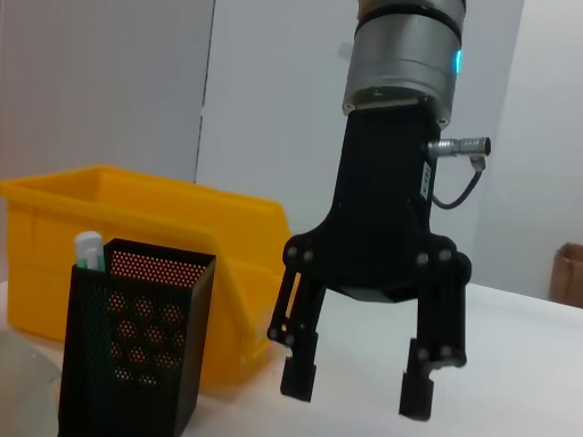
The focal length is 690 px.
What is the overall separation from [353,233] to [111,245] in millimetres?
190

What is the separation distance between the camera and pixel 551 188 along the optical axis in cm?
279.0

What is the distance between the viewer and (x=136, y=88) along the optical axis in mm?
808

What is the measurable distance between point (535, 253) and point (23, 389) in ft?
8.898

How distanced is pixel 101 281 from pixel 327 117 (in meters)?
0.597

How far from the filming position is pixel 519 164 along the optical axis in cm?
280.1

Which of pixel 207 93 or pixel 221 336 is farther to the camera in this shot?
pixel 207 93

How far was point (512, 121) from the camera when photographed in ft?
9.095

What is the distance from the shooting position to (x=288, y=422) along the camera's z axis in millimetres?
482

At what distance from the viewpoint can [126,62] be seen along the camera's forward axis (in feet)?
2.557

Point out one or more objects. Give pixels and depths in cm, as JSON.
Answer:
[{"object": "pen holder", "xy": [137, 356], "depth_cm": 40.5}]

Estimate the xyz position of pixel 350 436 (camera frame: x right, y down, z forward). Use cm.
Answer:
(4.0, 14.9, 47.7)

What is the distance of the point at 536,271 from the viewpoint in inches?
112.59

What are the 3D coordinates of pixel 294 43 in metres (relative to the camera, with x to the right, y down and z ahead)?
(0.004, -0.237, 0.939)

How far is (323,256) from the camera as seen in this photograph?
1.126 ft

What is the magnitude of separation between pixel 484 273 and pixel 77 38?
247.4cm

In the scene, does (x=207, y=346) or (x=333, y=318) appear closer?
(x=207, y=346)
